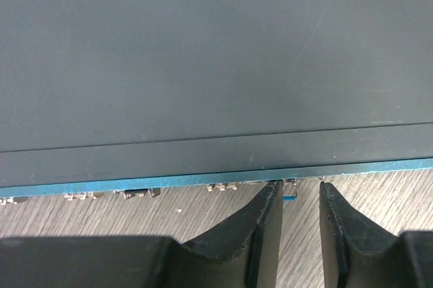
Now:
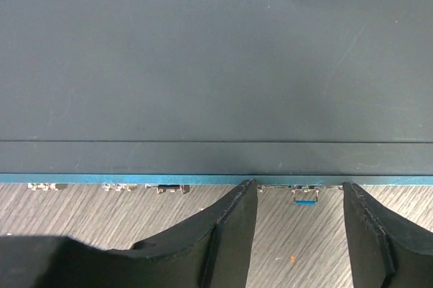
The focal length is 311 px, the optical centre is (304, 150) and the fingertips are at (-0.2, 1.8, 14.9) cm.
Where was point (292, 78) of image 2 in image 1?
[256, 66]
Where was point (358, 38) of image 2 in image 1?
[325, 17]
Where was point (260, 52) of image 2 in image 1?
[220, 40]
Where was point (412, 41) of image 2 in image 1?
[383, 17]
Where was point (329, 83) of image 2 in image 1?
[297, 68]
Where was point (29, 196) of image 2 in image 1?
out of view
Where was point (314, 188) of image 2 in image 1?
[291, 181]
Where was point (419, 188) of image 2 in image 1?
[403, 172]
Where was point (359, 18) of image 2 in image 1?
out of view
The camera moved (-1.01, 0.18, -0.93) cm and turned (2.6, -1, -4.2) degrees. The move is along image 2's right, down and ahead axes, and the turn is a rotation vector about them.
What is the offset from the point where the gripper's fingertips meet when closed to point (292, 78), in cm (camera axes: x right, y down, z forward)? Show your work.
In image 1: (256, 66)
Lens distortion: small
Without the rotation = (256, 66) rotated by (-2.6, 1, 4.2) degrees = (268, 78)
Shift in x = 268 - 292 = -24 px
Pixels from centre = 268 - 304 = -36 px
Depth = (focal length * move right - pixels from centre * move ahead) / shift = (311 * (-1.01) - (-36) * (-0.93)) / (-24) = (-314.11 - 33.48) / (-24) = -347.59 / (-24) = 14.5 cm
Right of the camera = (x - centre x) * depth / focal length = (292 - 304) * 14.5 / 311 = -0.6 cm
Down from the camera = (y - centre y) * depth / focal length = (78 - 150) * 14.5 / 311 = -3.4 cm
From the fingertips = (right, down, depth) - fingertips = (-0.6, -3.4, 14.5) - (-0.2, 1.8, 14.9) = (-0.4, -5.2, -0.4) cm
Would closing now pinch that exact spot? no
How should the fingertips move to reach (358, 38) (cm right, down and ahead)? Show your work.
In image 1: (325, 17)
Lens distortion: small
Without the rotation = (325, 17) rotated by (-2.6, 1, 4.2) degrees = (339, 35)
Shift in x = 339 - 358 = -19 px
Pixels from centre = 339 - 304 = 35 px
Depth = (focal length * move right - pixels from centre * move ahead) / shift = (311 * (-1.01) - 35 * (-0.93)) / (-19) = (-314.11 - (-32.55)) / (-19) = -281.56 / (-19) = 14.8 cm
Right of the camera = (x - centre x) * depth / focal length = (358 - 304) * 14.8 / 311 = 2.6 cm
Down from the camera = (y - centre y) * depth / focal length = (38 - 150) * 14.8 / 311 = -5.3 cm
From the fingertips = (right, down, depth) - fingertips = (2.6, -5.3, 14.8) - (-0.2, 1.8, 14.9) = (2.8, -7.1, -0.1) cm
Would closing now pinch that exact spot? no
